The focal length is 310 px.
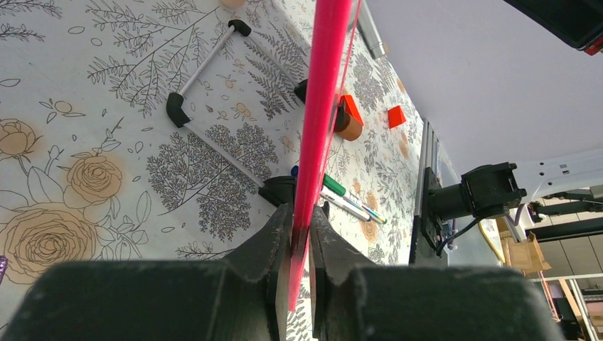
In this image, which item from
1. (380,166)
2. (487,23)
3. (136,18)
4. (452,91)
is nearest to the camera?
(136,18)

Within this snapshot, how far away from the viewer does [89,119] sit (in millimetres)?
178

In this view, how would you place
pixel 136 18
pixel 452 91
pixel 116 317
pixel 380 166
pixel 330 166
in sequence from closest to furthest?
pixel 116 317 < pixel 136 18 < pixel 330 166 < pixel 380 166 < pixel 452 91

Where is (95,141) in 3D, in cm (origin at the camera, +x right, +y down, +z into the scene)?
(-12.1, -1.9, 17.7)

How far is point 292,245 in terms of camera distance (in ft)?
0.407

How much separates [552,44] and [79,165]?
854 millimetres

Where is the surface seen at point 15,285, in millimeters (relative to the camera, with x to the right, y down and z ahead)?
(-127, 49, 134)

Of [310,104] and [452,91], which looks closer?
[310,104]

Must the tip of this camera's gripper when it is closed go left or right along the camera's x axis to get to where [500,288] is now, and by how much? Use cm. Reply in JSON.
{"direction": "right", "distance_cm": 2.3}

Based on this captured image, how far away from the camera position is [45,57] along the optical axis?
0.171 m

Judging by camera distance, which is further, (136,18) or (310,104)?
(136,18)

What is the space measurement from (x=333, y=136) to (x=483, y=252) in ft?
2.270

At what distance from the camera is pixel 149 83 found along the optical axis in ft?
0.709

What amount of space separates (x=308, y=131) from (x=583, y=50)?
26.0 centimetres

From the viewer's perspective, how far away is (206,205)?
0.220 meters

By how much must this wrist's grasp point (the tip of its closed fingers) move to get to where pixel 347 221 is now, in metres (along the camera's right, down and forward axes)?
(0.054, 0.037, 0.209)

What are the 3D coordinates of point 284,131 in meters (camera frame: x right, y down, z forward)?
(-0.020, -0.044, 0.320)

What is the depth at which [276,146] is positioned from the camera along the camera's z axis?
0.304m

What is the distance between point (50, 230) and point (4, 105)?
66 millimetres

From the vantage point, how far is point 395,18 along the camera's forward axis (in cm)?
70.4

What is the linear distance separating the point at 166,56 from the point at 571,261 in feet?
13.905

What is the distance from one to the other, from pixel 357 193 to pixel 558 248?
396.5cm

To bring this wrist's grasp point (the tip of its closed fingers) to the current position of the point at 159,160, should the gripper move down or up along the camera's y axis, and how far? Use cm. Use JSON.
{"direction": "up", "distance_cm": 2.7}

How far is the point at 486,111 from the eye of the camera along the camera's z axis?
2.528 feet

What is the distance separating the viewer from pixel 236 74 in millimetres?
291

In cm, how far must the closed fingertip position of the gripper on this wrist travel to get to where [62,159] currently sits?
13.0

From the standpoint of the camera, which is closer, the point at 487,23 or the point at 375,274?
the point at 375,274
